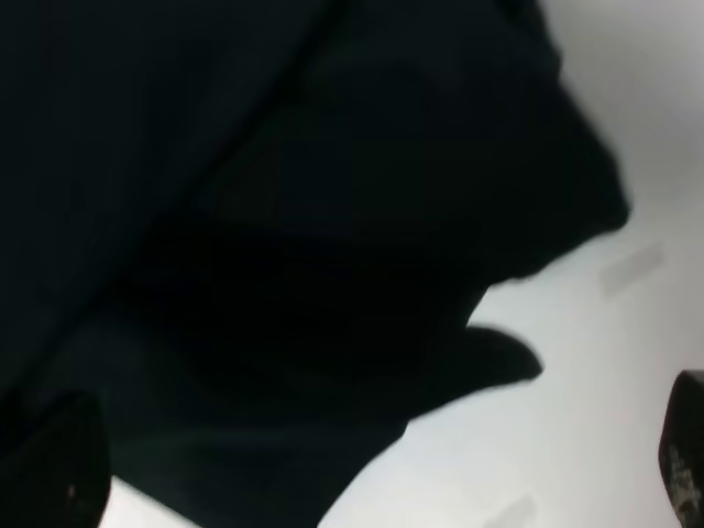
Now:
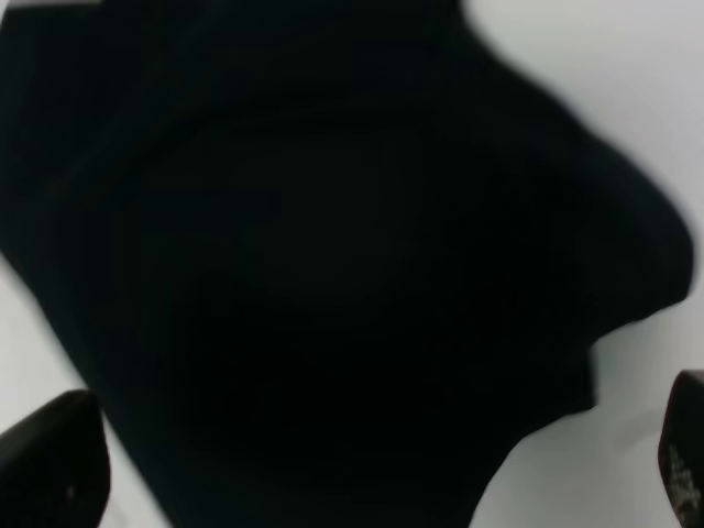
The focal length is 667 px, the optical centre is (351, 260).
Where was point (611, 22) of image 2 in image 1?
out of view
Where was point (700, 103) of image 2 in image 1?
out of view
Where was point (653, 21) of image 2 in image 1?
out of view
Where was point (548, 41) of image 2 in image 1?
out of view
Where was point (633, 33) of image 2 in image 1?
out of view
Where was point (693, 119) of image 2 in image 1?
out of view
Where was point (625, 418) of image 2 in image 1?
[620, 256]
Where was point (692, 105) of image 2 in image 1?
out of view
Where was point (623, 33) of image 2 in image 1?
out of view
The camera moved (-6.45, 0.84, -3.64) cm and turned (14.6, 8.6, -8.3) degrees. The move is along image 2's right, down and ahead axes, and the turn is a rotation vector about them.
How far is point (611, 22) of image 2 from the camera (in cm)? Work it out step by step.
Same point in image 1: out of view, so can't triangulate
Depth by eye ≈ 31.0 cm
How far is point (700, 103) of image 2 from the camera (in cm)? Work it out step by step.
Same point in image 1: out of view, so can't triangulate
Depth by eye ≈ 31.9 cm
